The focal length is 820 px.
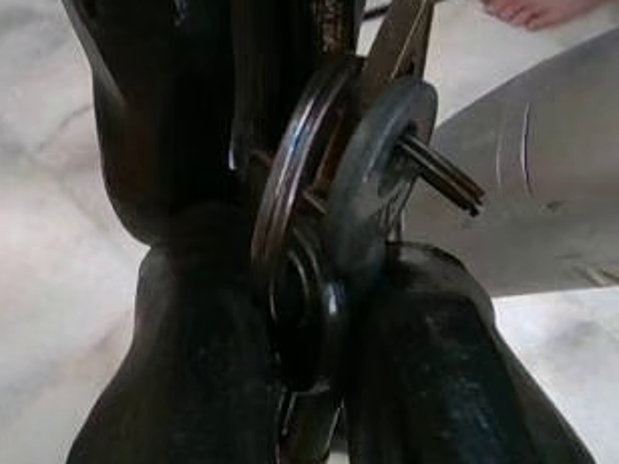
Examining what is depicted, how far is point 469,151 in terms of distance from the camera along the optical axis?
13.07 inches

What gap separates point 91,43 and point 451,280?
0.045m

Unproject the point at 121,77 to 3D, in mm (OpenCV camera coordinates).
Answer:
(-20, -17, 86)

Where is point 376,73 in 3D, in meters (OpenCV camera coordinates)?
(0.007, -0.016, 0.086)

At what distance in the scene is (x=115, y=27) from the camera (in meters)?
0.082

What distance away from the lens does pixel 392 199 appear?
0.081 m

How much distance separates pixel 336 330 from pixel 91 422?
0.079ft

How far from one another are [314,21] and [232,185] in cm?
2.2

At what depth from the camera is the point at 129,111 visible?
88 millimetres

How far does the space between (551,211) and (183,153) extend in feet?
0.770

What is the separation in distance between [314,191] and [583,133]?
0.226m

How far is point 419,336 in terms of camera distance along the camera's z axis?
0.234 feet

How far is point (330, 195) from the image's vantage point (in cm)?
7.7

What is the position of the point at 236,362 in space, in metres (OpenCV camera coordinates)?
(-0.006, 0.011, 0.069)

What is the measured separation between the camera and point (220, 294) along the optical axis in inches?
3.00

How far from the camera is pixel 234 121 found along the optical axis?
0.094 m

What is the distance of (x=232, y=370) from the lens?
0.068 metres
